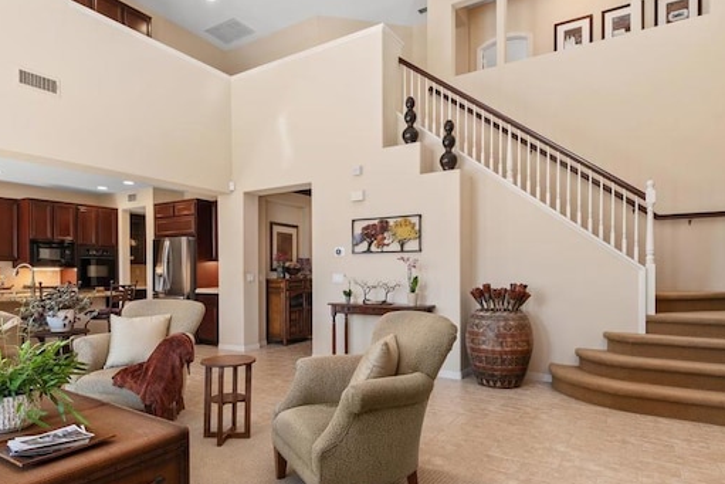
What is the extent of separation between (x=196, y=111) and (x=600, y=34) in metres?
5.88

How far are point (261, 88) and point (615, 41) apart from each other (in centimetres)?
484

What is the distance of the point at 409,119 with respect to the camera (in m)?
5.52

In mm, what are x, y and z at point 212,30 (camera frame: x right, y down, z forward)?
(-2828, -3980, 8623)

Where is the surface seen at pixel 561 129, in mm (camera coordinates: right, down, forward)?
(2680, -1508, 6053)

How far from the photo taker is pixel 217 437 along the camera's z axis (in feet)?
10.3

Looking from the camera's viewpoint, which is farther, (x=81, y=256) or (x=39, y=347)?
(x=81, y=256)

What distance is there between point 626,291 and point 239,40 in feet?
26.7

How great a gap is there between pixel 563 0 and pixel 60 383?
25.3ft

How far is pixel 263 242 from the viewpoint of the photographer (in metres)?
7.70

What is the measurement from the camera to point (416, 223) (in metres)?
5.33

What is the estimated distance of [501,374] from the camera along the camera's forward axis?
4405mm

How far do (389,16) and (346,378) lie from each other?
7.23 metres

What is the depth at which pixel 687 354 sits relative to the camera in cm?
392

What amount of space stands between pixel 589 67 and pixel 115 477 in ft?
21.4

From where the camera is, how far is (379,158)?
567 cm

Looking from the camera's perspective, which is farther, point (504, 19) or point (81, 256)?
point (81, 256)

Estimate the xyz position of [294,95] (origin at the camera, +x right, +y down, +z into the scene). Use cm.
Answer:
(-97, -209, 651)

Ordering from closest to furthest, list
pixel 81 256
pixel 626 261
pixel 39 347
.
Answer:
1. pixel 39 347
2. pixel 626 261
3. pixel 81 256

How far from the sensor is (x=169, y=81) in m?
6.11

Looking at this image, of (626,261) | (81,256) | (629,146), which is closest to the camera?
(626,261)

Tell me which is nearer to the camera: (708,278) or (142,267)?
(708,278)

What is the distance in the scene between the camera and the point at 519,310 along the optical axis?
4.66m
